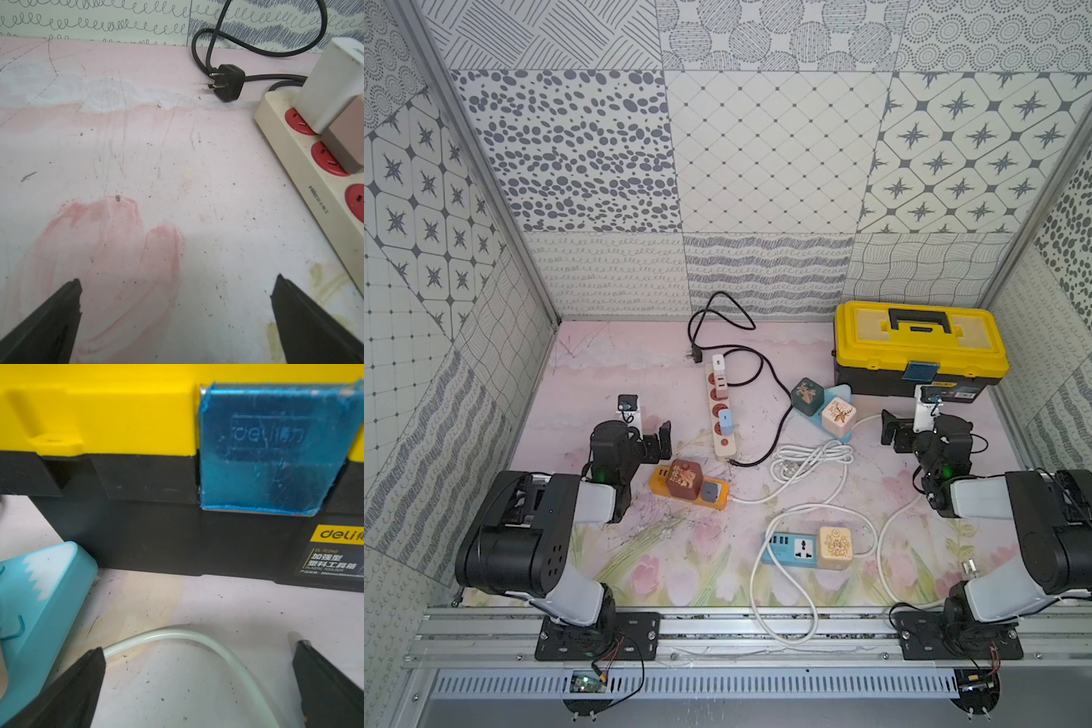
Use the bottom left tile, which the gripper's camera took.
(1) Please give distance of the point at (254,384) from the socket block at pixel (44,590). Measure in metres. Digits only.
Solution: 0.18
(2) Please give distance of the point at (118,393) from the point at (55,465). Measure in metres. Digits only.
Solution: 0.06
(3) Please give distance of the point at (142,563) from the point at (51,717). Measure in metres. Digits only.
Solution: 0.14
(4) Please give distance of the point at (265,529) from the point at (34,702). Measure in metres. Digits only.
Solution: 0.13
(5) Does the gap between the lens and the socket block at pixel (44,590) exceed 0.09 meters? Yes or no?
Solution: yes
